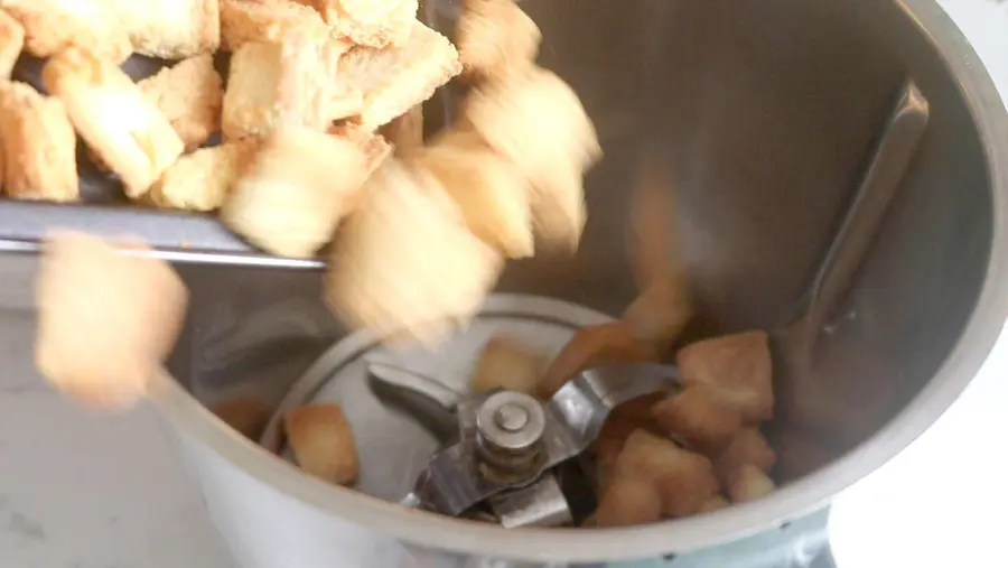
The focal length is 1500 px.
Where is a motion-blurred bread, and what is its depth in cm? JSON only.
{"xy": [104, 318], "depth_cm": 22.2}
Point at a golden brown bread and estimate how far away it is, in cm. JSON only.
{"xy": [407, 261], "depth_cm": 24.3}
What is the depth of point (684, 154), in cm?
32.2
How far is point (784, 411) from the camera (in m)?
0.300
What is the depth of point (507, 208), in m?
0.257
